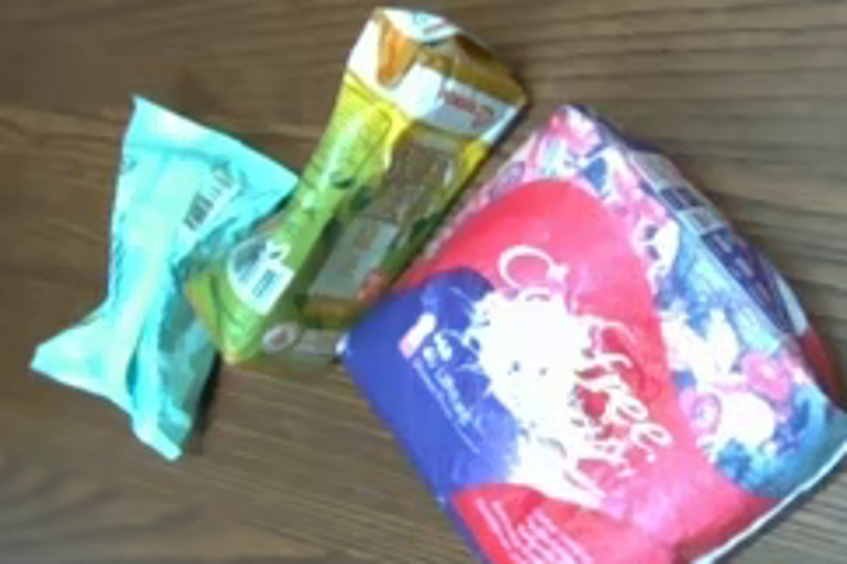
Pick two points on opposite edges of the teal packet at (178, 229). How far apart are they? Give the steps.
Real size ≈ 11.6 cm
Edges: (108, 398), (219, 133)
Size in the image = √((219 − 108)² + (398 − 133)²) = 287 px
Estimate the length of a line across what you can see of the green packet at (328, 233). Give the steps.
Real size ≈ 13.8 cm
Edges: (240, 362), (465, 37)
Size in the image = √((465 − 240)² + (362 − 37)²) = 395 px
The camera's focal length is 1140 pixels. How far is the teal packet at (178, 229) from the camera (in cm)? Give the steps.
Depth = focal length × real size ÷ size in the image = 1140 × 11.6 ÷ 287 = 46.1 cm
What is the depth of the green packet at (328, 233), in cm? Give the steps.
Depth = focal length × real size ÷ size in the image = 1140 × 13.8 ÷ 395 = 39.8 cm
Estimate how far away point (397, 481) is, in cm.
43.2
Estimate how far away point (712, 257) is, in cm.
32.6
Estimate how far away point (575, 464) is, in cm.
33.0
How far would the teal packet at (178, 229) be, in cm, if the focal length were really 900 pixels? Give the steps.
Depth = focal length × real size ÷ size in the image = 900 × 11.6 ÷ 287 = 36.4 cm
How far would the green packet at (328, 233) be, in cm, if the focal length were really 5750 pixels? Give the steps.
Depth = focal length × real size ÷ size in the image = 5750 × 13.8 ÷ 395 = 200.9 cm
